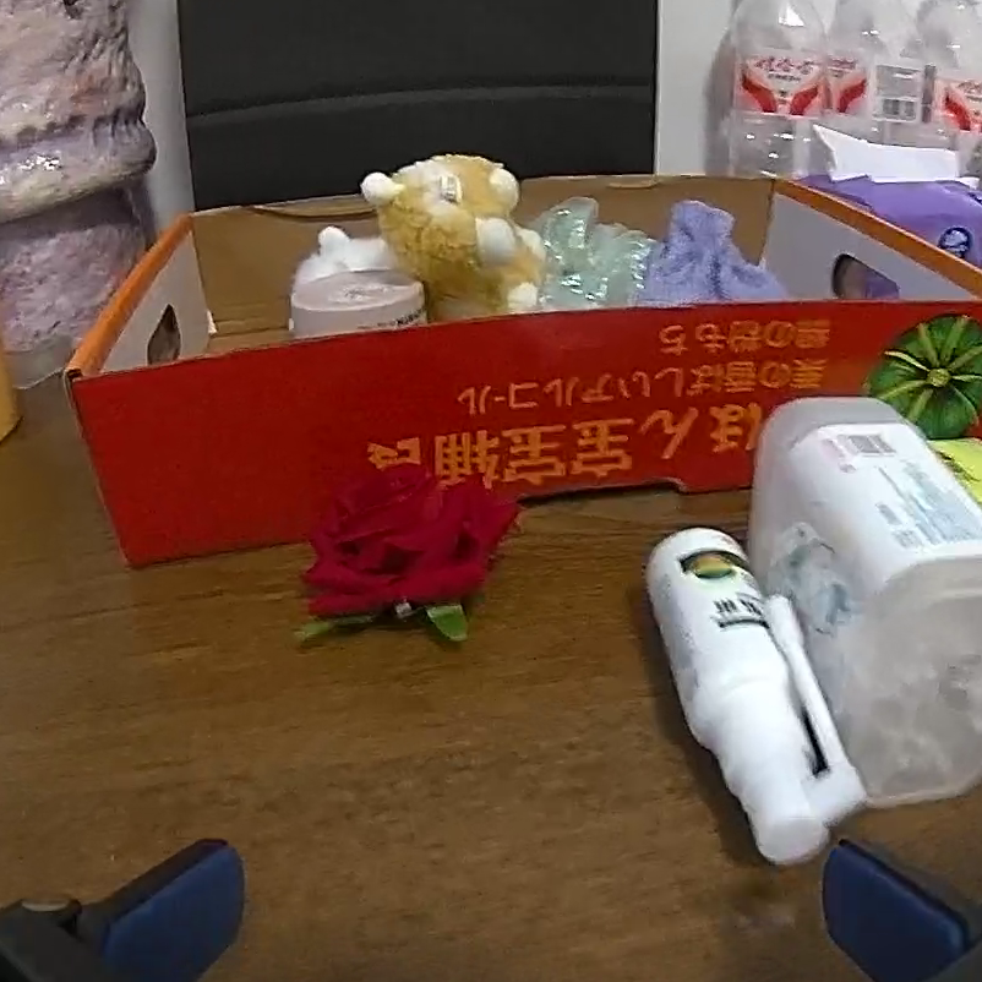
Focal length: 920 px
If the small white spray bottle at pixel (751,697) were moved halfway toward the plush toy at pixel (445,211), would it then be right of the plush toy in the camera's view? yes
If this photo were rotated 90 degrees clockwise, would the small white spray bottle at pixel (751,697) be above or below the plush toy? below
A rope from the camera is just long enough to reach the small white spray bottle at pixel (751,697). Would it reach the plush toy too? no
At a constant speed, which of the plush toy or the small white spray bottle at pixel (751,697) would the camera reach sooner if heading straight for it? the small white spray bottle
